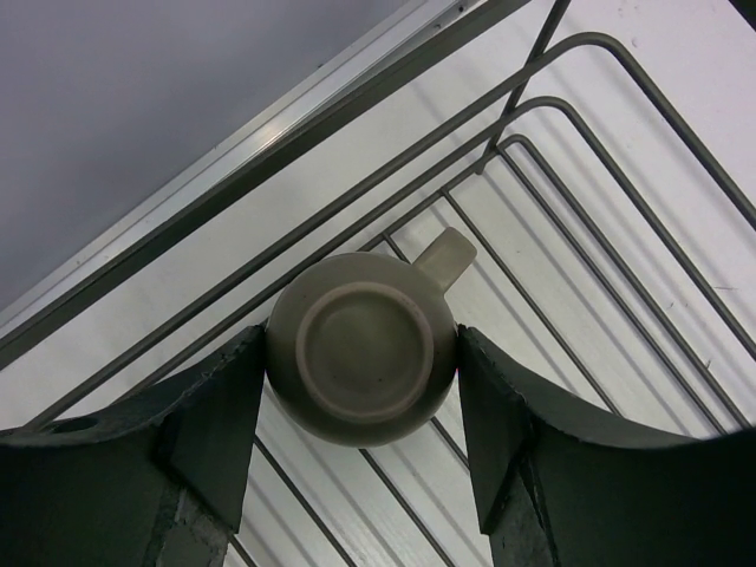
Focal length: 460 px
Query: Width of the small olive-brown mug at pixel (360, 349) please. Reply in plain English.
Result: The width across the small olive-brown mug at pixel (360, 349) works out to 0.057 m.
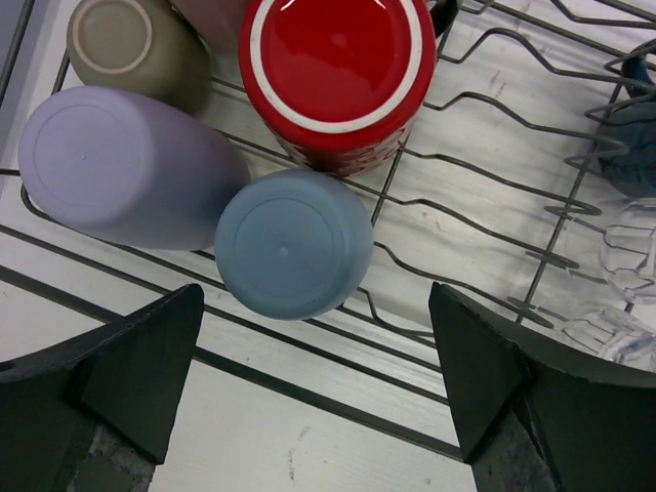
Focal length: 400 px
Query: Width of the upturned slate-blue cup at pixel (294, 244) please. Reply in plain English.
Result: The width across the upturned slate-blue cup at pixel (294, 244) works out to 0.067 m.
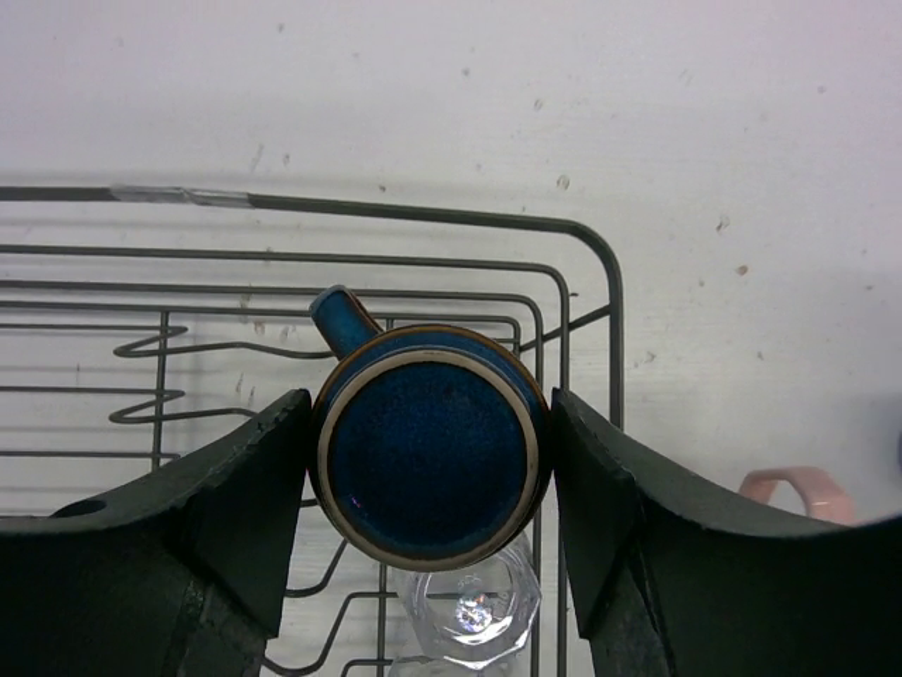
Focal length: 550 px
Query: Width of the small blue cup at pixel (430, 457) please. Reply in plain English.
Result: The width across the small blue cup at pixel (430, 457) works out to 0.055 m.
